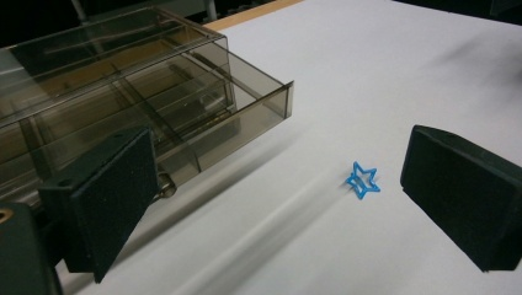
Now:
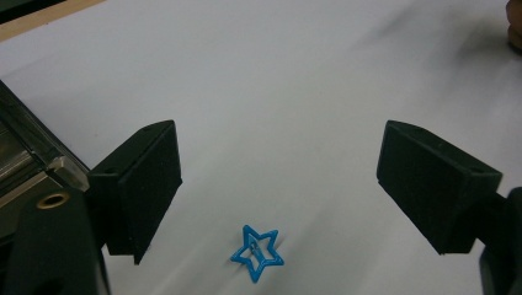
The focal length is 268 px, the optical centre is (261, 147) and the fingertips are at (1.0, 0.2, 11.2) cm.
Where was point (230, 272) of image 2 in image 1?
[343, 191]
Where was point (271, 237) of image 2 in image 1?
[371, 172]
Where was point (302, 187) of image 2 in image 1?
[391, 149]
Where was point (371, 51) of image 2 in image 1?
[438, 70]
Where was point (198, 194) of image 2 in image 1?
[322, 139]
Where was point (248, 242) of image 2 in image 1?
[356, 174]
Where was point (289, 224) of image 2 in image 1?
[383, 170]
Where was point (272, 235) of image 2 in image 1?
[372, 171]
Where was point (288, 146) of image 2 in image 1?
[378, 125]
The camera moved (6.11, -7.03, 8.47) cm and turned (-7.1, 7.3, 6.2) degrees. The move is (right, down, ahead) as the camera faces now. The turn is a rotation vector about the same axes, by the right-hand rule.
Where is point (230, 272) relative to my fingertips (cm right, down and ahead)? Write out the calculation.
Same point in image 1: (343, 191)
Lens distortion: small
Without the rotation = (343, 191) rotated by (7.1, -7.3, -6.2) degrees = (309, 150)
Parallax in y = 150 − 272 = -122 px
Pixels from centre = 150 − 147 = 3 px
Depth = (focal length × move down − pixels from centre × move ahead) ÷ parallax = (268 × (-7.03) − 3 × 8.47) ÷ (-122) = (-1884.04 − 25.41) ÷ (-122) = -1909.45 ÷ (-122) = 15.7 cm
Right of the camera = (x − centre x) × depth ÷ focal length = (230 − 261) × 15.7 ÷ 268 = -1.8 cm
Down from the camera = (y − centre y) × depth ÷ focal length = (272 − 147) × 15.7 ÷ 268 = 7.3 cm
From the fingertips = (right, down, depth) − fingertips = (-1.8, 7.3, 15.7) − (1.0, 0.2, 11.2) = (-2.8, 7.1, 4.5) cm
Between the fingers? no
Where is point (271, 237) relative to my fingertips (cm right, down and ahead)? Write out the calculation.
Same point in image 1: (371, 172)
Lens distortion: small
Without the rotation = (371, 172) rotated by (7.1, -7.3, -6.2) degrees = (333, 129)
Parallax in y = 129 − 237 = -108 px
Pixels from centre = 129 − 147 = -18 px
Depth = (focal length × move down − pixels from centre × move ahead) ÷ parallax = (268 × (-7.03) − (-18) × 8.47) ÷ (-108) = (-1884.04 − (-152.46)) ÷ (-108) = -1731.58 ÷ (-108) = 16.0 cm
Right of the camera = (x − centre x) × depth ÷ focal length = (271 − 261) × 16.0 ÷ 268 = 0.6 cm
Down from the camera = (y − centre y) × depth ÷ focal length = (237 − 147) × 16.0 ÷ 268 = 5.4 cm
From the fingertips = (right, down, depth) − fingertips = (0.6, 5.4, 16.0) − (1.0, 0.2, 11.2) = (-0.4, 5.2, 4.8) cm
Between the fingers? no
